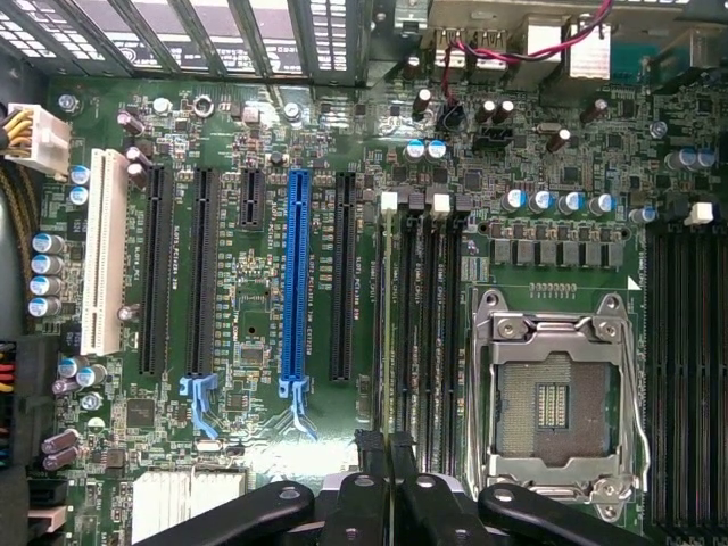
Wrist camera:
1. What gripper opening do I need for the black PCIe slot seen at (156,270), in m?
Probably around 0.012 metres.
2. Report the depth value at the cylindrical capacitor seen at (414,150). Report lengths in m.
Close to 0.196 metres.
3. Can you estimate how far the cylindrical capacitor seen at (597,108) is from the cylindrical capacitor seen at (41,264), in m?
I get 0.251 metres.
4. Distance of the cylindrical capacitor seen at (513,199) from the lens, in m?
0.199 metres from the camera.
